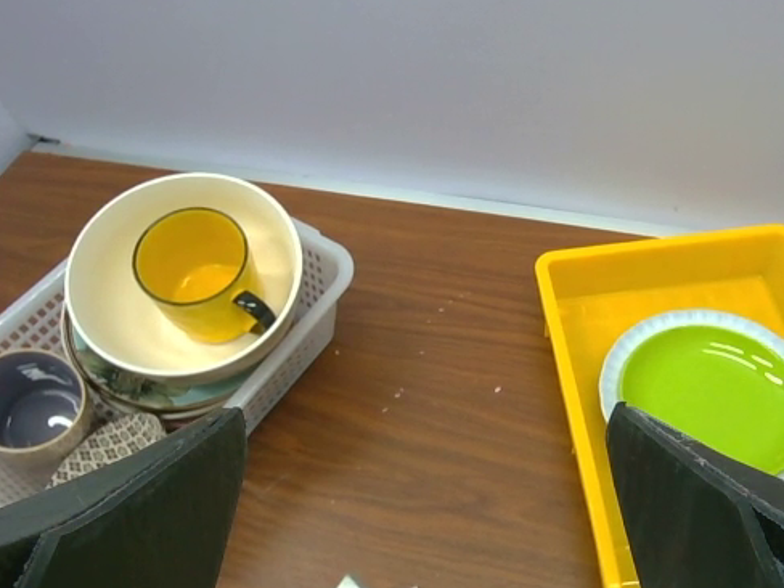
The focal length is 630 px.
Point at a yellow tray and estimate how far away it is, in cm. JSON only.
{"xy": [755, 272], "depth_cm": 62.7}
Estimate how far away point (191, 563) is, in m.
0.115
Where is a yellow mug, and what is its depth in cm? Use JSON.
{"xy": [190, 259], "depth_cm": 53.3}
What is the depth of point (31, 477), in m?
0.537
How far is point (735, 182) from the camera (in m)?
0.637
